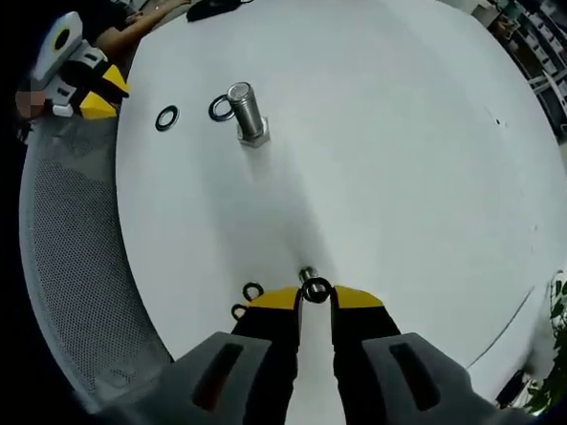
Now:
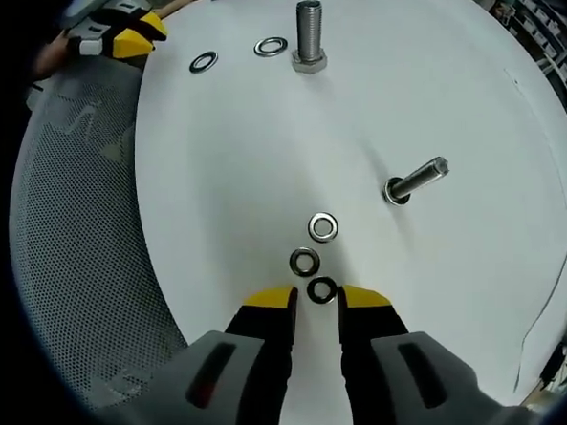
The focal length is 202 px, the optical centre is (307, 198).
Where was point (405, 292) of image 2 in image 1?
[317, 340]
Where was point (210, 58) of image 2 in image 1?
[172, 115]
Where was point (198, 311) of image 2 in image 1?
[174, 332]
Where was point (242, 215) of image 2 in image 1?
[198, 275]
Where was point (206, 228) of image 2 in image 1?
[175, 280]
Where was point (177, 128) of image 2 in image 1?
[148, 191]
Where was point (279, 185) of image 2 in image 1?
[222, 258]
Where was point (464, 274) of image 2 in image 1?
hidden
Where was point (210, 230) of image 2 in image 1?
[178, 282]
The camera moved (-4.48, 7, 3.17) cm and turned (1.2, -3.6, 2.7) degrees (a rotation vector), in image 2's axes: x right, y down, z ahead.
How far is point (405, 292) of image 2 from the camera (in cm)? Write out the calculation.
In image 1: (317, 340)
Lens distortion: too large to triangulate
Depth ≈ 12.1 cm
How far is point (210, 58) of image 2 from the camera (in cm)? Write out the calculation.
In image 1: (172, 115)
Lens distortion: too large to triangulate
Depth ≈ 16.9 cm
